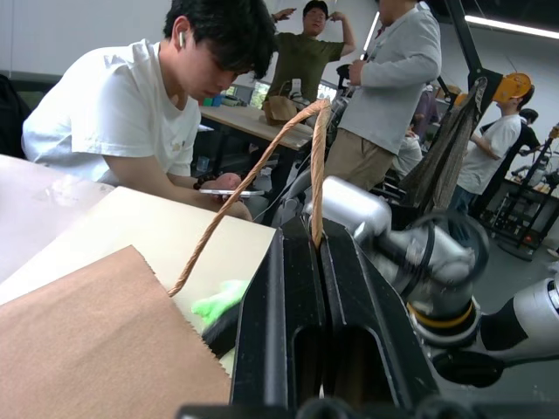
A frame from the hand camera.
As for the spot at pixel (332, 294) and the spot at pixel (416, 21), the farther away is the spot at pixel (416, 21).
The distance of the spot at pixel (372, 270) from the spot at pixel (529, 329) is about 333 millimetres.
The spot at pixel (372, 270) appears at a camera distance of 70 millimetres.
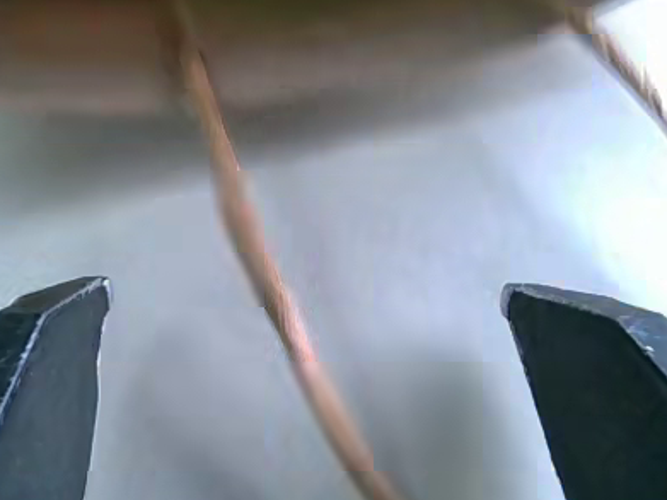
As for the spot at pixel (582, 376) and the spot at pixel (575, 232), the farther away is the spot at pixel (575, 232).
The distance of the spot at pixel (70, 366) from the spot at pixel (563, 335) is about 64 millimetres.
The spot at pixel (505, 251) appears at a camera distance of 143 millimetres.
